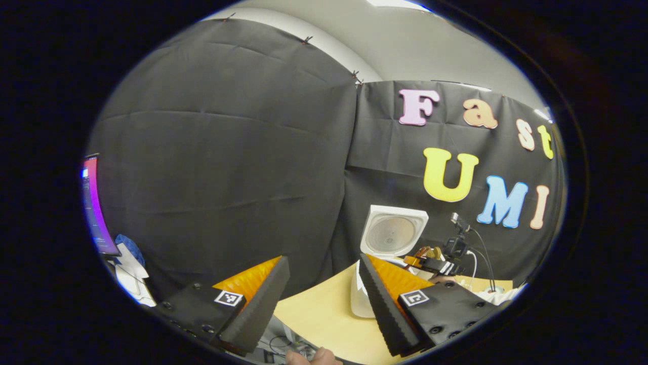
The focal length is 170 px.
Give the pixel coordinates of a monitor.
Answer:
(93, 202)

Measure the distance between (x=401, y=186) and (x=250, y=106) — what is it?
3.327 ft

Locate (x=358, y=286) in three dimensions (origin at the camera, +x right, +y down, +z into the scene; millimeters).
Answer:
(125, 417, 473)

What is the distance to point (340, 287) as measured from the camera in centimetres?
63.1

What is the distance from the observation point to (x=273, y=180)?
0.756 meters

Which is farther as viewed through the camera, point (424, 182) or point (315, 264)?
point (315, 264)

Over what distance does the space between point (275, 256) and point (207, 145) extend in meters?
0.722

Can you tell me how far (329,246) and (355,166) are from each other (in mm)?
742

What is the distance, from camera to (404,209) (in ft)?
1.970

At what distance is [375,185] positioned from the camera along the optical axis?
42.89 inches

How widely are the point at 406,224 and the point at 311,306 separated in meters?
0.561

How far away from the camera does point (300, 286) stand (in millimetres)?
974

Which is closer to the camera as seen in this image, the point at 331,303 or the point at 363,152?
the point at 331,303

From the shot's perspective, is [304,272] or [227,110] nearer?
[227,110]

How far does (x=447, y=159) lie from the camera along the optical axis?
0.786 metres

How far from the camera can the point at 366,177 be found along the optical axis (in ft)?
3.708

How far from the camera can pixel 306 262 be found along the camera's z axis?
0.992 m

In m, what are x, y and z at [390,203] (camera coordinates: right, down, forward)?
(0.443, 0.134, 1.014)
